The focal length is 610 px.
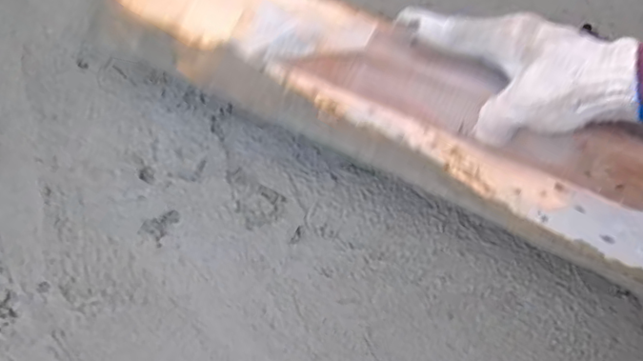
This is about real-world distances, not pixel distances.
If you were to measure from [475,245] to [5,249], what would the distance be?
42.6cm

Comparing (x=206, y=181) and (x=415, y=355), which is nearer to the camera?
(x=415, y=355)

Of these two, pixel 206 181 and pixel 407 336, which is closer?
pixel 407 336

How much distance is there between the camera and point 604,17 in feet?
1.887

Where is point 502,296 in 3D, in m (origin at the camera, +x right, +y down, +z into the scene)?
(0.157, 0.101, 0.519)

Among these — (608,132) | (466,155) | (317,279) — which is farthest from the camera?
(317,279)

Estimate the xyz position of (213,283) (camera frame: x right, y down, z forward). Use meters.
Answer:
(-0.095, 0.091, 0.546)

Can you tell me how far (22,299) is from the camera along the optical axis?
562 mm

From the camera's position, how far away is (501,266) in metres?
0.524

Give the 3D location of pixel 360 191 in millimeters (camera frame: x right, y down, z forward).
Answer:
(36, 10, 554)

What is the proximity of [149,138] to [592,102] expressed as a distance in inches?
15.49

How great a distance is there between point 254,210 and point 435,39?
22.7cm

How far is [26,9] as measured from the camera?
0.642 metres

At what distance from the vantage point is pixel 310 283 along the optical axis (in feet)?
1.764

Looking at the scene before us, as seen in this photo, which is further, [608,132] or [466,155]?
[466,155]

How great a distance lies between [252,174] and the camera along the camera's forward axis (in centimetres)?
57.1

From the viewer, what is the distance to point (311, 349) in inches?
20.71

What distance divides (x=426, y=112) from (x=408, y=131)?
0.069ft

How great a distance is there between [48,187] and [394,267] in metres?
0.331

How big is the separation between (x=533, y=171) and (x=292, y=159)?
217mm

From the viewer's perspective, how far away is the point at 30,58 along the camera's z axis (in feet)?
2.052

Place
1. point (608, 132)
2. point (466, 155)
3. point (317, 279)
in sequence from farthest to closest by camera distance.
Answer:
1. point (317, 279)
2. point (466, 155)
3. point (608, 132)

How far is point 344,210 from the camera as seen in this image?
55.2 centimetres
